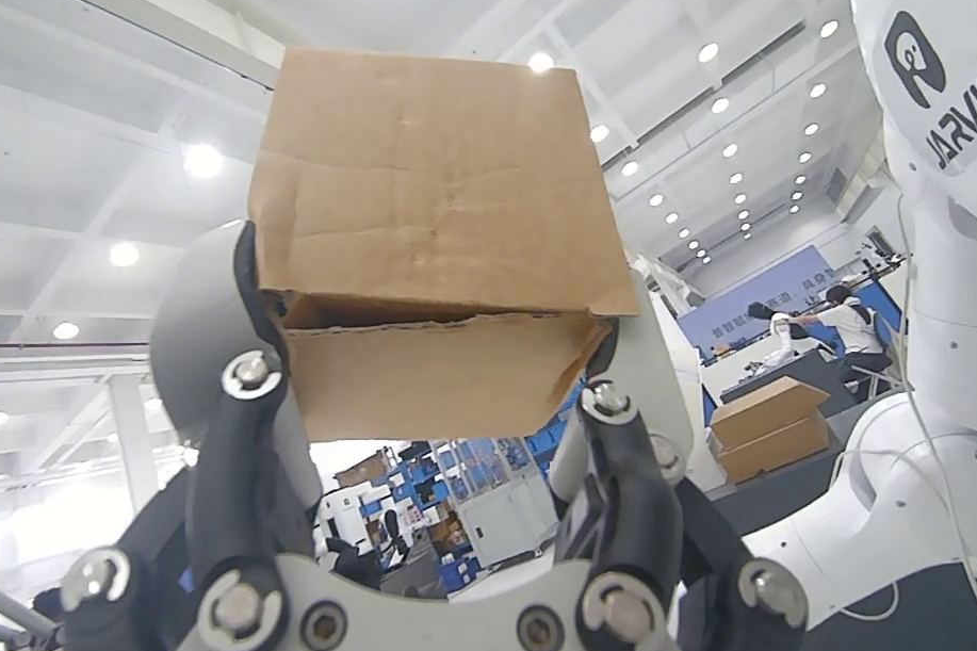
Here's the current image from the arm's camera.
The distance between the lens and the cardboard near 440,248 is 11cm.
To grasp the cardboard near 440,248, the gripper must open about 8cm.
